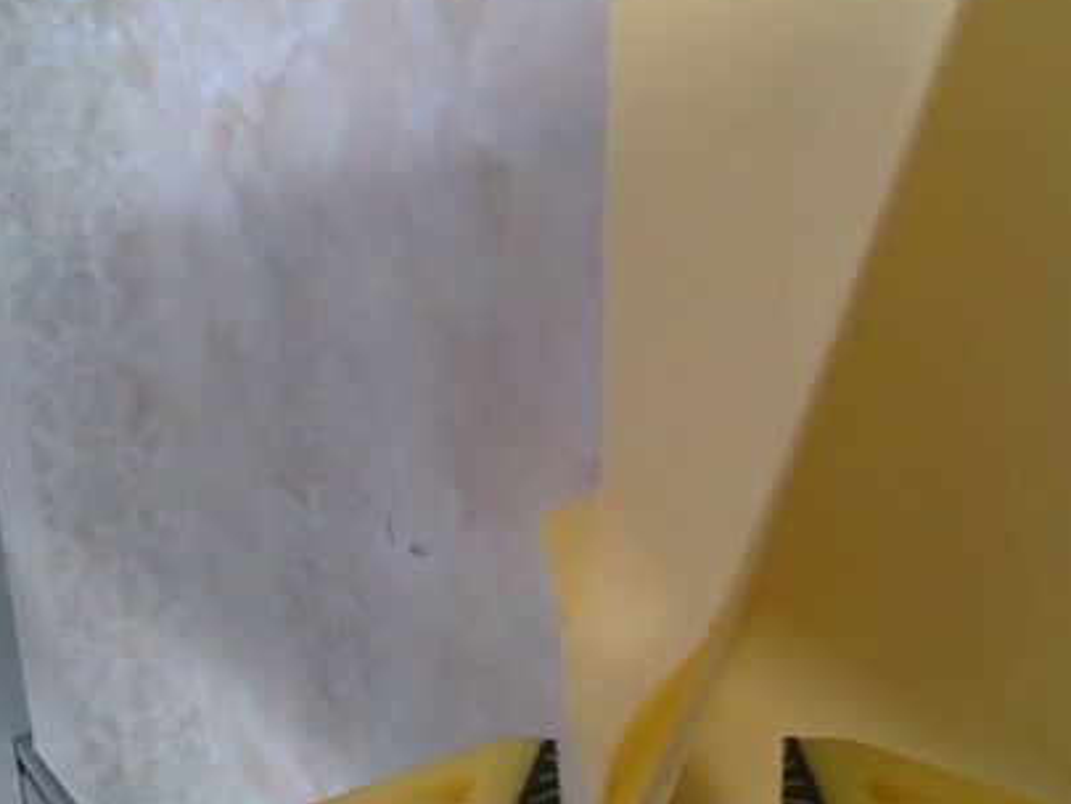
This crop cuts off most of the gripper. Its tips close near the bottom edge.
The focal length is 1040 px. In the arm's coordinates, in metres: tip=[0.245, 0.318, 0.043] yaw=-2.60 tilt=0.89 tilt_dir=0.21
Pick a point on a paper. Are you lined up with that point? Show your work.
Paper: pixel (1051, 284)
Spot straight below the gripper: (886, 683)
Error right in the image: about 0.016 m
Error up in the image: about 0.044 m
Image right, in the arm's axes = (cos(yaw), sin(yaw)) = (cos(-2.60), sin(-2.60)) = (-0.857, -0.516)
Image up, in the arm's axes = (-sin(yaw), cos(yaw)) = (0.516, -0.857)
Move = error right * image right + error up * image up = 0.016 * (-0.857, -0.516) + 0.044 * (0.516, -0.857) = (0.009, -0.046) m
Goal = tip + move = (0.245, 0.318) + (0.009, -0.046) = (0.254, 0.272) m
Distance to move = sqrt(0.009^2 + (-0.046)^2) = 0.047 m
Lined up (within 0.02 m)? 0.047 >= 0.02, so no
